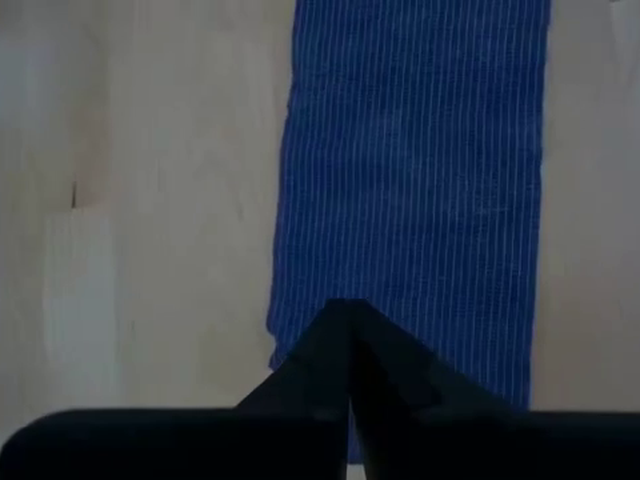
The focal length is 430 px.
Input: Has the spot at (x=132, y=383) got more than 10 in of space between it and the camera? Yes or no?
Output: no
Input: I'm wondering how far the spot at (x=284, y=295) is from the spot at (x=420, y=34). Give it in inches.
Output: 4.7 in
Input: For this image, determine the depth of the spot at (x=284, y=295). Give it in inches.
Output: 7.1 in
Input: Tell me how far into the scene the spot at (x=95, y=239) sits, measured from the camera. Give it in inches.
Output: 8.2 in
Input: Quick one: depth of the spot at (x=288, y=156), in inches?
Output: 7.3 in
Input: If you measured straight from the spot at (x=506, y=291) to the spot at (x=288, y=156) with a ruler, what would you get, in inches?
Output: 4.0 in
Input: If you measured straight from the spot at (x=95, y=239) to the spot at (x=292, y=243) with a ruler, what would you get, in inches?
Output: 4.0 in
